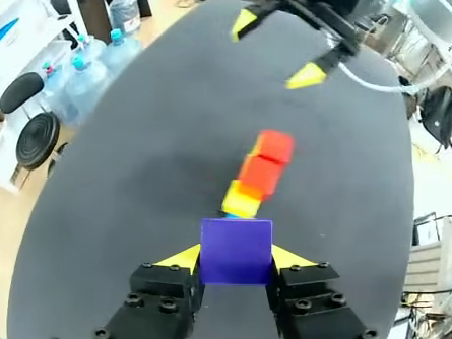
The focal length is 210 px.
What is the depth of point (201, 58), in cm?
41.6
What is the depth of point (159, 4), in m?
1.781
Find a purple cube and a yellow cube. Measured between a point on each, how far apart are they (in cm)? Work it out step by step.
Purple cube: pixel (239, 267), depth ≈ 9.0 cm
Yellow cube: pixel (239, 204), depth ≈ 20.6 cm
Difference across the image ≈ 0.9 cm
Depth difference = 20.6 − 9.0 = 11.6 cm
Straight-line distance = √(difference across the image² + depth difference²) = √(0.9² + 11.6²) = 11.6 cm
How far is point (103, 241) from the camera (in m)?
0.253
